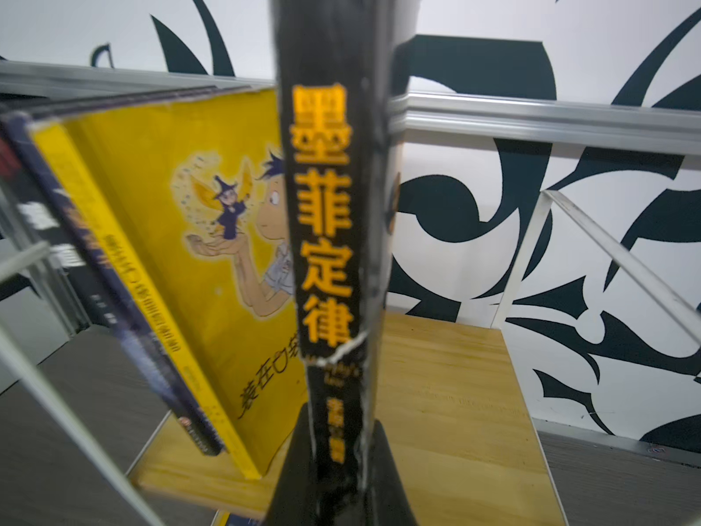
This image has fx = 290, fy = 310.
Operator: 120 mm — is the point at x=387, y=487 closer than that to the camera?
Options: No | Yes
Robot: Yes
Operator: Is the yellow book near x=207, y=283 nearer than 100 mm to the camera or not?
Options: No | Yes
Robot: No
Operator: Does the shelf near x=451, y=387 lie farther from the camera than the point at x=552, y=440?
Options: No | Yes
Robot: No
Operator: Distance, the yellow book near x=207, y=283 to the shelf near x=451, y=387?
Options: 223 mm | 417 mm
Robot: 223 mm
